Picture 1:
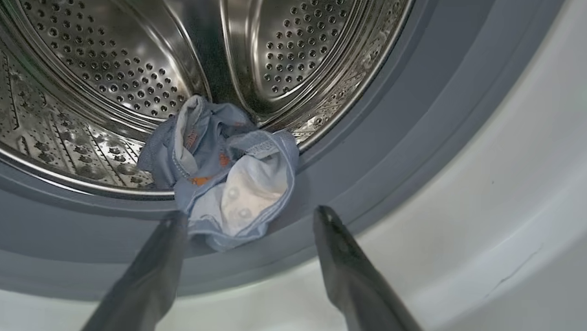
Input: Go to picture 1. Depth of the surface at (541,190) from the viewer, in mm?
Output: 160 mm.
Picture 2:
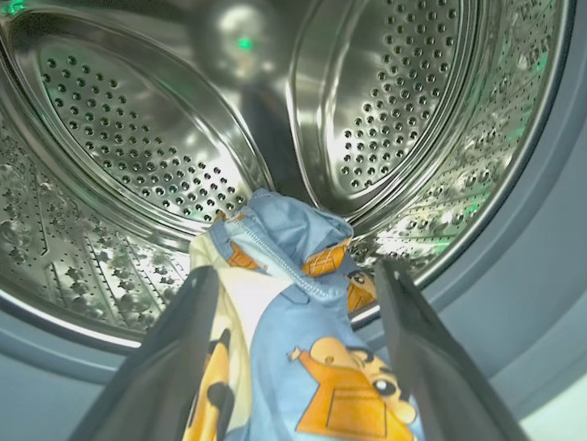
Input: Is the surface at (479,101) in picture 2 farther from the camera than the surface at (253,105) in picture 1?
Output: No.
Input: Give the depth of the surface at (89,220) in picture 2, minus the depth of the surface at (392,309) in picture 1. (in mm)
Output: 393 mm.
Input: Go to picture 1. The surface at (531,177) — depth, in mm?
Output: 157 mm.
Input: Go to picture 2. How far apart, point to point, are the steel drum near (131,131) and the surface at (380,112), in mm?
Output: 298 mm.
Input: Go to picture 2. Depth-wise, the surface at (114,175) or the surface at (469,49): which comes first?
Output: The surface at (469,49).
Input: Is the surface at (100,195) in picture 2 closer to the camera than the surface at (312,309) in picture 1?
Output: No.
